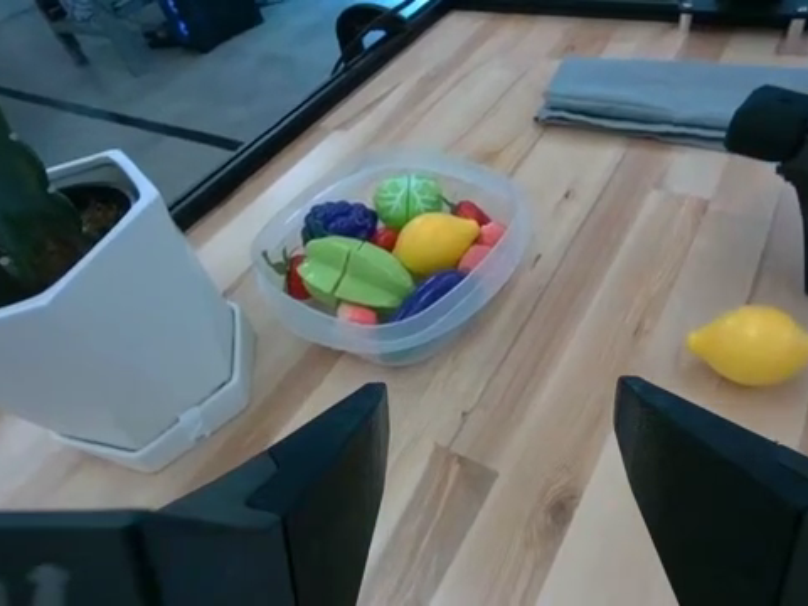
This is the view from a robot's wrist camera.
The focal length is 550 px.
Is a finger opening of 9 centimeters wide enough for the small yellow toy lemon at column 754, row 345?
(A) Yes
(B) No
A
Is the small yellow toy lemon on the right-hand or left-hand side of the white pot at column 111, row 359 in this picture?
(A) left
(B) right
B
